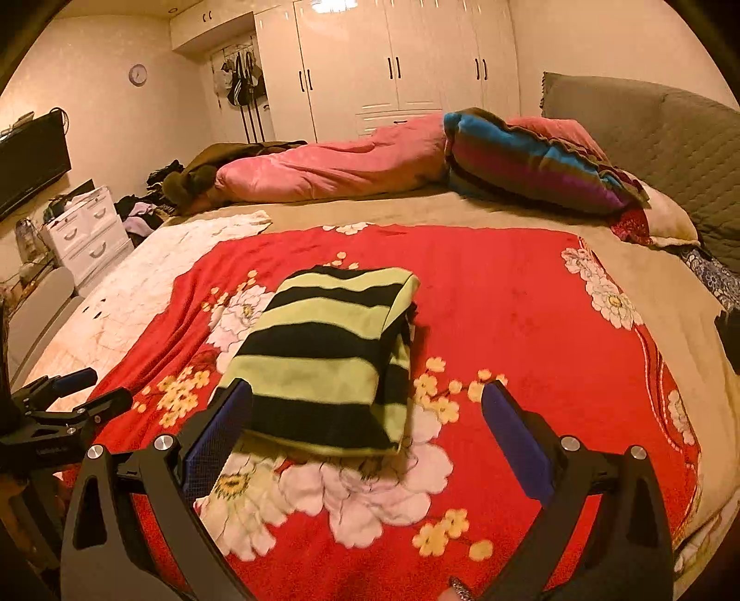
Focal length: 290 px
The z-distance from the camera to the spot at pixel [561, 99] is 109.2 cm.
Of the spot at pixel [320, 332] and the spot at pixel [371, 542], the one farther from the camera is the spot at pixel [320, 332].
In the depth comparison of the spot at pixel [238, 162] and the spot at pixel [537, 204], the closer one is the spot at pixel [537, 204].
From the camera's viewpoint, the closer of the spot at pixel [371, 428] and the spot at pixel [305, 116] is the spot at pixel [371, 428].
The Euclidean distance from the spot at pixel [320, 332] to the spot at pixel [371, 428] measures 11.0 cm.
